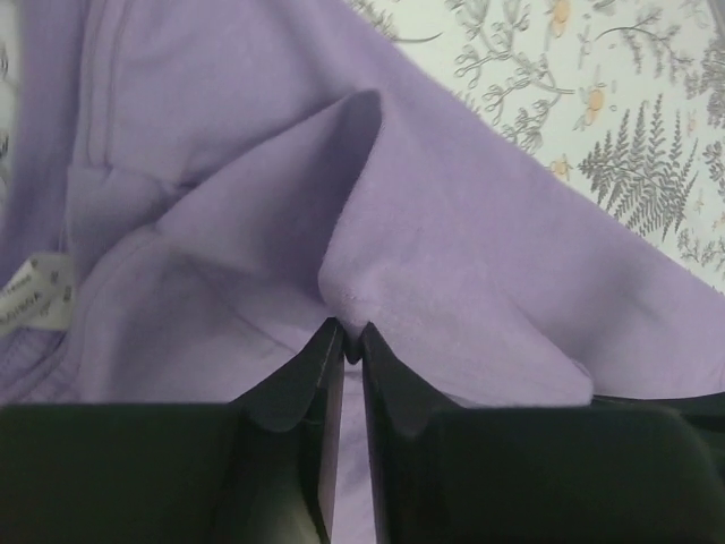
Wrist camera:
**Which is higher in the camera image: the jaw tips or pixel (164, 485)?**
The jaw tips

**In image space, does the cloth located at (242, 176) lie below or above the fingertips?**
Above

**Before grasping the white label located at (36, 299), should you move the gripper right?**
No

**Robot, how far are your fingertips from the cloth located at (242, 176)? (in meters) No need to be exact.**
0.06 m

